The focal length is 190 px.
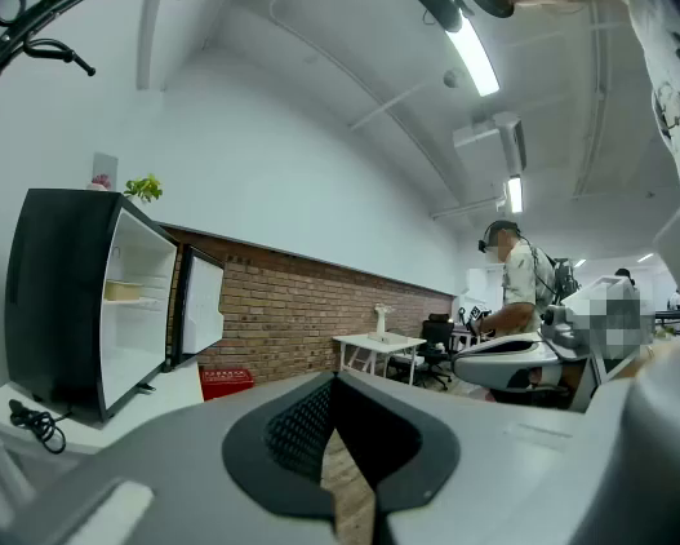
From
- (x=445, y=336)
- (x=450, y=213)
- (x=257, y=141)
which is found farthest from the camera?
(x=450, y=213)

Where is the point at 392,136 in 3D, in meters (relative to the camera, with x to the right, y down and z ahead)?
(0.668, -1.707, 2.127)

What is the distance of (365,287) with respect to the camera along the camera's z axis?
7.089 ft

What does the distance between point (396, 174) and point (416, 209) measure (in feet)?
2.165

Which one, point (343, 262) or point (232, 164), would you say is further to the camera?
point (343, 262)

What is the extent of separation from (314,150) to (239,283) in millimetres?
1314

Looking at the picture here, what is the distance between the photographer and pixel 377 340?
1.712 meters

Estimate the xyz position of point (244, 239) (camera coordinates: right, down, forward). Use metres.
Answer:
(-0.614, -0.216, 1.167)

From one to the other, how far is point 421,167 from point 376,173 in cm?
97.1

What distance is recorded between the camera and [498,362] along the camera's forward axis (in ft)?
0.452

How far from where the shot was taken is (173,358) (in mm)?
533

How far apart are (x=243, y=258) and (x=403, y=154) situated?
2470mm

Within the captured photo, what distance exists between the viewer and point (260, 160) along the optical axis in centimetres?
123.9

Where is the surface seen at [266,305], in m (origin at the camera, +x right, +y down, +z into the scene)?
(-0.551, 0.246, 1.385)

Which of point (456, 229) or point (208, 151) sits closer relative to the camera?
point (208, 151)

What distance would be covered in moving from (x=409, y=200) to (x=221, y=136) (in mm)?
2547

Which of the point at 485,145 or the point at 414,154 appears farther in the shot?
the point at 414,154

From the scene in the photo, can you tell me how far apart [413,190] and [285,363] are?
9.899ft

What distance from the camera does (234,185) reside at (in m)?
1.117

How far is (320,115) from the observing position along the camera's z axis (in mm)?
1664

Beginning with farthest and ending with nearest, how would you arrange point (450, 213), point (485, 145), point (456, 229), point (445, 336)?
point (456, 229), point (450, 213), point (445, 336), point (485, 145)

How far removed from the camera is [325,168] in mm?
1675

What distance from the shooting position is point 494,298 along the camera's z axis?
12.891 feet
